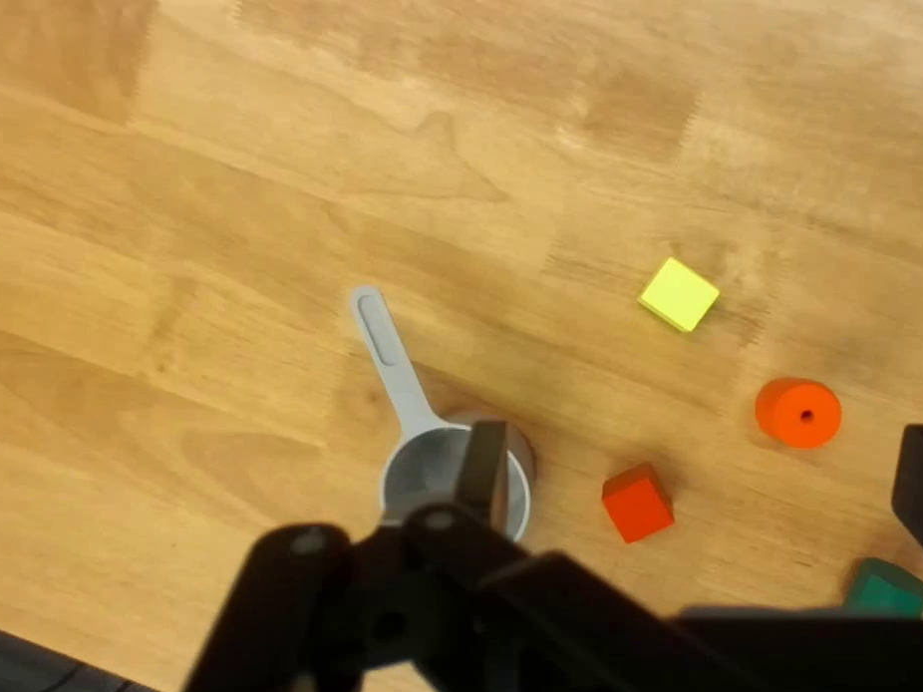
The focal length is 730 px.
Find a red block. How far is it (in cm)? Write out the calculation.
Position in the image: (634, 497)
Edge pixels: (622, 473), (651, 533)
Apparent span = √((651 - 622)² + (533 - 473)²) = 67 px
True span ≈ 3.8 cm
Distance = focal length · true span / apparent span = 730 · 3.8 / 67 = 41.4 cm
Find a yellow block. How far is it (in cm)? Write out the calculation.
Position in the image: (678, 295)
Edge pixels: (652, 277), (704, 313)
Apparent span = √((704 - 652)² + (313 - 277)²) = 63 px
True span ≈ 3.5 cm
Distance = focal length · true span / apparent span = 730 · 3.5 / 63 = 40.6 cm
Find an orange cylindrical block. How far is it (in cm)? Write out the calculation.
Position in the image: (797, 405)
Edge pixels: (756, 413), (840, 413)
Apparent span = 840 - 756 = 84 px
True span ≈ 4.5 cm
Distance = focal length · true span / apparent span = 730 · 4.5 / 84 = 39.1 cm
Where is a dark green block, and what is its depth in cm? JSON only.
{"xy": [886, 591], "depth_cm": 41.7}
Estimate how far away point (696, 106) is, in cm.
41.0
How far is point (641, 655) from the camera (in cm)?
7.9
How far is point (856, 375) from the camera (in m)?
0.429
